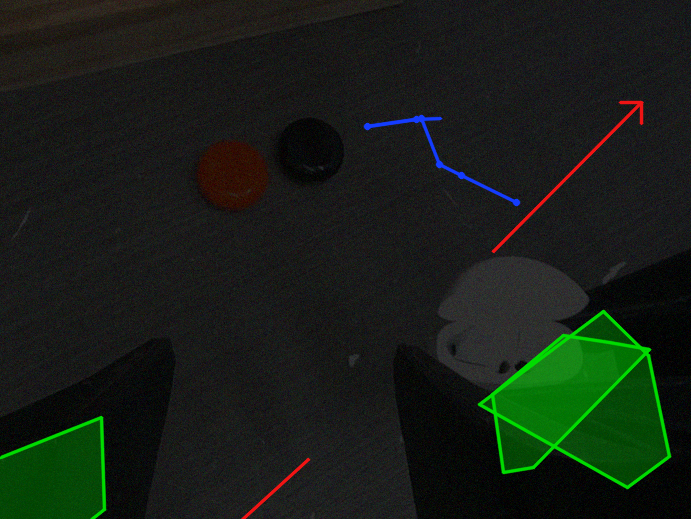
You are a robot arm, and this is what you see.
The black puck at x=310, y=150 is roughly 0.048 metres across.
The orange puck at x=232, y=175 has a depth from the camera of 0.337 metres.
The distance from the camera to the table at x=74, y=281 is 0.321 metres.
